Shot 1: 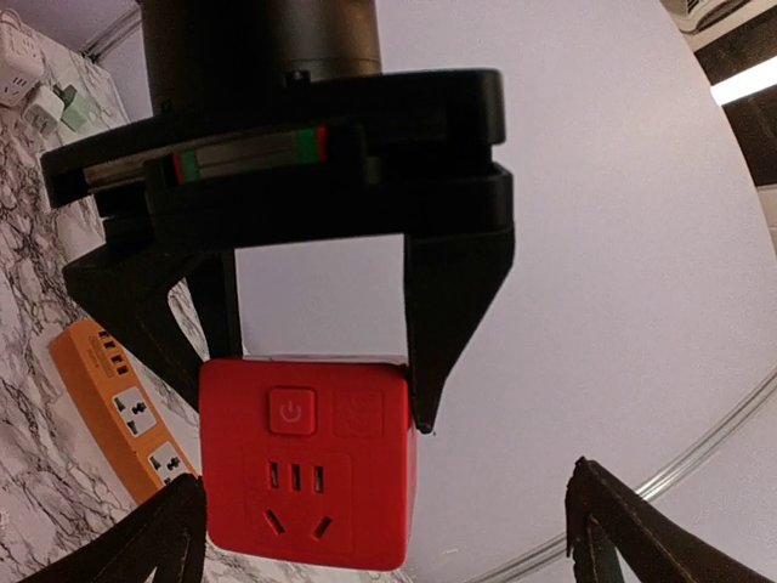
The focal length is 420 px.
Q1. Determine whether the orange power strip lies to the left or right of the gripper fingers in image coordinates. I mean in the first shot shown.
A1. Left.

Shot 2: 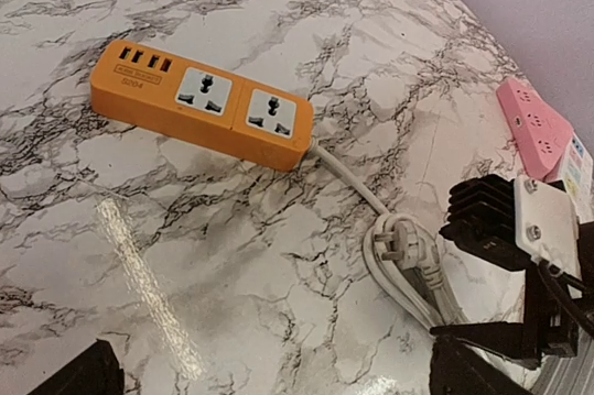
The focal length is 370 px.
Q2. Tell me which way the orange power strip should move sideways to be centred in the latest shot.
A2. Right.

